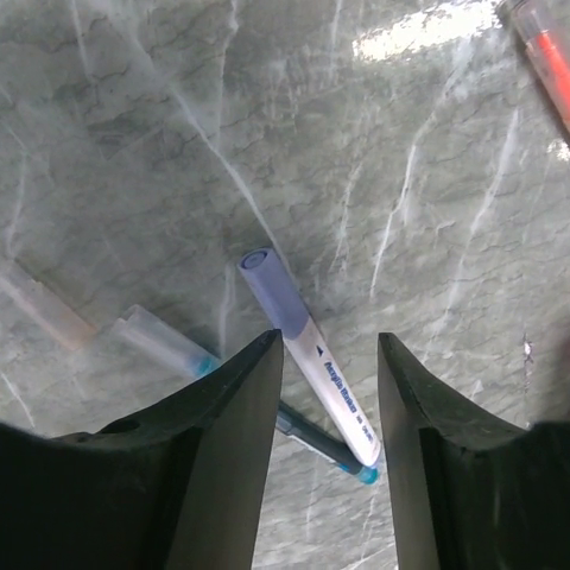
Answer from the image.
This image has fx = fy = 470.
1. How far should the hand move laterally to line up with the blue cap at (267,278)? In cm, please. Just the number. Positive means left.
+1.9
2. From the tips of the fingers, how far forward along the approach axis is the blue cap at (267,278)? In cm, please. Just the number.
1.3
